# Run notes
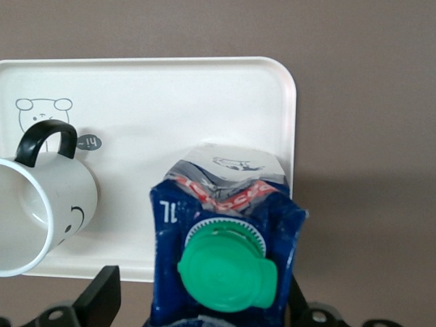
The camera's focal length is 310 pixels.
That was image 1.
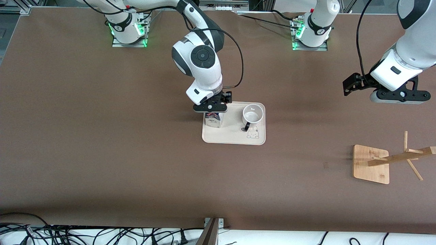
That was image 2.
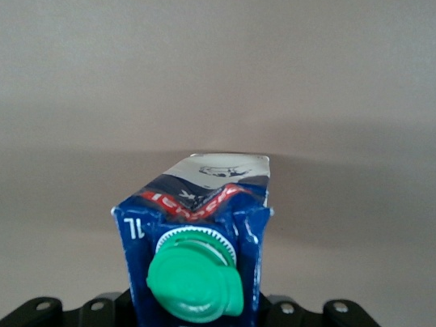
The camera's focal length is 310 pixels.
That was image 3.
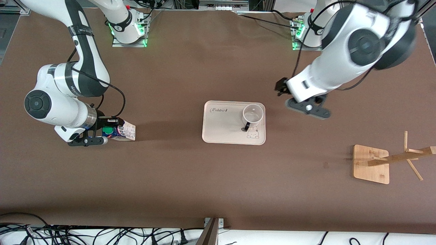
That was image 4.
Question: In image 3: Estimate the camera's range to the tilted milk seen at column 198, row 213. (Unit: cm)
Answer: Close to 10.2 cm.

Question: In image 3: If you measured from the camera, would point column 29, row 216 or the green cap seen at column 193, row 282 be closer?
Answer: The green cap seen at column 193, row 282 is closer to the camera.

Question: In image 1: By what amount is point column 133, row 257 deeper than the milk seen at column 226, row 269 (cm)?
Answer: 22.9 cm farther.

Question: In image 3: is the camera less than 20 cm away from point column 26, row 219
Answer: Nope

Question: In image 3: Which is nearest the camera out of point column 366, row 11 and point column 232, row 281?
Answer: Point column 232, row 281, by the look of it.

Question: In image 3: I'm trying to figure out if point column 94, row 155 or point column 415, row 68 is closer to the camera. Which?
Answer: Closer: point column 415, row 68

